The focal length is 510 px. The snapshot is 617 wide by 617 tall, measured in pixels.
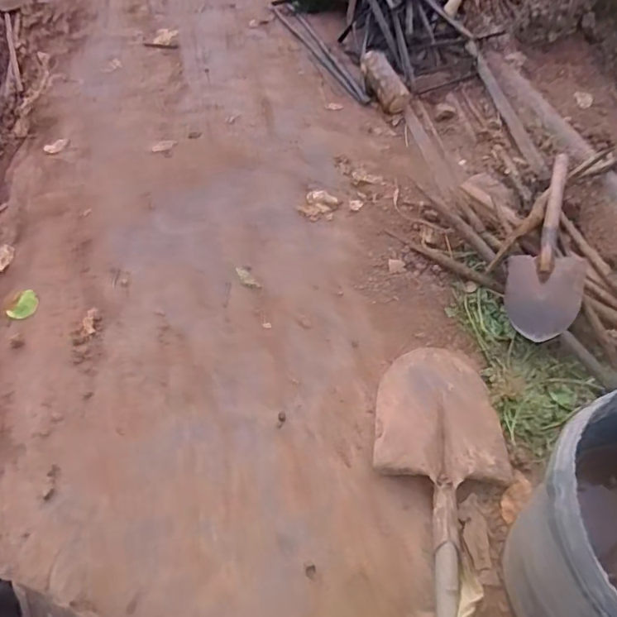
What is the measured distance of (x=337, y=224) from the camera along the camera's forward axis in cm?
126.5

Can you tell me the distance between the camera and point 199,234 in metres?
1.216

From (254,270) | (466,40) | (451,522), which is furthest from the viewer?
(466,40)

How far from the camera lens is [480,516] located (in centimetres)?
85.0

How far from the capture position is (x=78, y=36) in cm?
212.9

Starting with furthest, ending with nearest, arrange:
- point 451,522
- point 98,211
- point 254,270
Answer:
1. point 98,211
2. point 254,270
3. point 451,522

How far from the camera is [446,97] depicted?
1562 mm

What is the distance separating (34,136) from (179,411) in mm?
1230

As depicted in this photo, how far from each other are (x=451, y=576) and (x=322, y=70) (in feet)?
4.992

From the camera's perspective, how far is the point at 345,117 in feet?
5.028

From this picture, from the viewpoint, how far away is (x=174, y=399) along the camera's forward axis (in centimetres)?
101.4

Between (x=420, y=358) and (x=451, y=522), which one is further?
(x=420, y=358)

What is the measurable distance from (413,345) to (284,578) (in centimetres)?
49.7

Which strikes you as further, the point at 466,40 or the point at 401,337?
the point at 466,40

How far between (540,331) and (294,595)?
0.653 m

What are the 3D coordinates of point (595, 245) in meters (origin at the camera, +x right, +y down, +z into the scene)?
(0.673, -0.148, 1.203)

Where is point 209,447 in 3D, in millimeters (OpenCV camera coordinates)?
(-180, 254, 934)

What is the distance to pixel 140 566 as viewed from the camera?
835 millimetres

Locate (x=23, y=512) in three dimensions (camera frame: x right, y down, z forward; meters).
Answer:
(-0.508, 0.364, 0.916)

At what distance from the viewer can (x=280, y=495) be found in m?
0.882

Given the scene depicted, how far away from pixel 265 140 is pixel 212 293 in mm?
538

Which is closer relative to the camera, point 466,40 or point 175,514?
point 175,514

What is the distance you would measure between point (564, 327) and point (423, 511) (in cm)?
44.2
